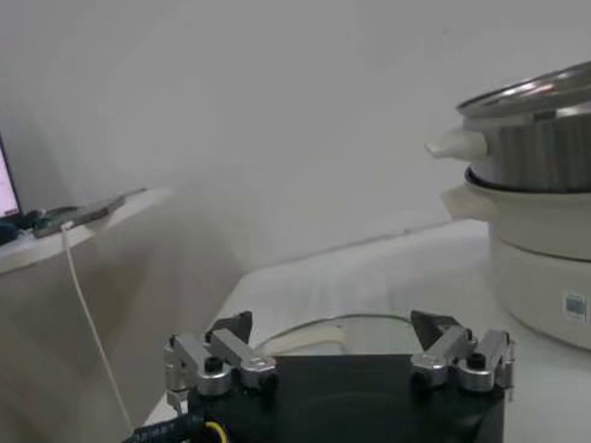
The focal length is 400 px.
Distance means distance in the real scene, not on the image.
The distance separating point (417, 222) and point (142, 358) is roughly 677 mm.
When point (366, 39) and point (142, 358) are compared by distance to the camera, the closer is point (366, 39).
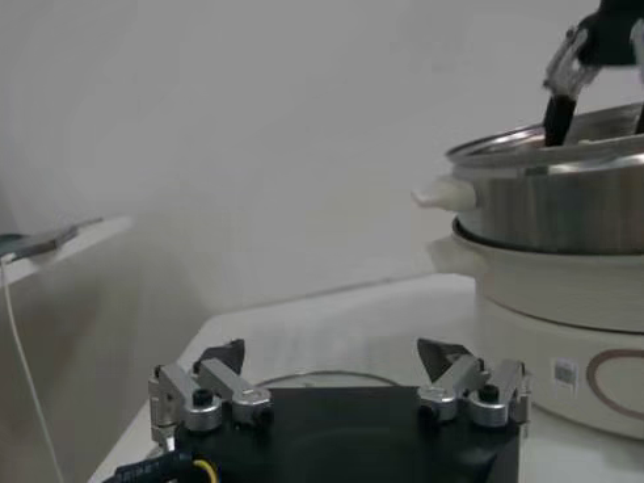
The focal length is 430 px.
The distance separating point (26, 435) and the steamer near (594, 197) is roughly 1076 mm.
When the steamer near (594, 197) and point (147, 117) are compared by distance to the camera, the closer is the steamer near (594, 197).
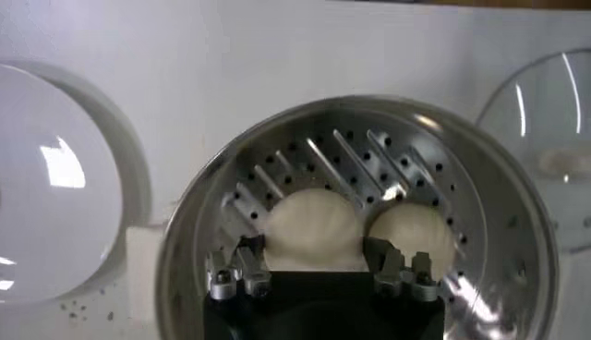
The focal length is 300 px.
The distance separating the cream baozi near (312, 226) and point (538, 308) is roughly 189 mm.
When point (211, 29) and point (548, 297) are compared by distance to the camera, the closer is point (548, 297).
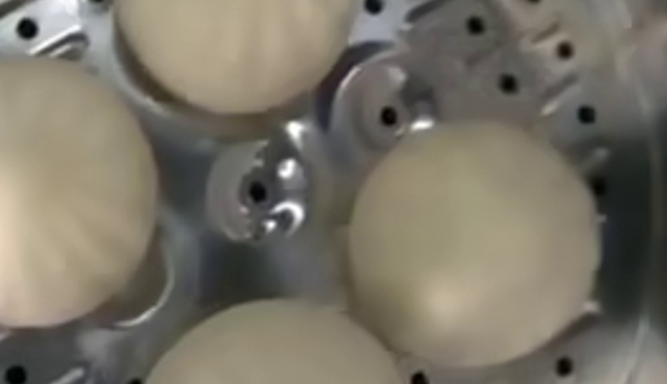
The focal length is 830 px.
The distance separating point (29, 157) and point (589, 342) is roughly 191 mm.
When point (3, 208) and point (329, 77) are compared by distance to the camera, the closer is point (3, 208).
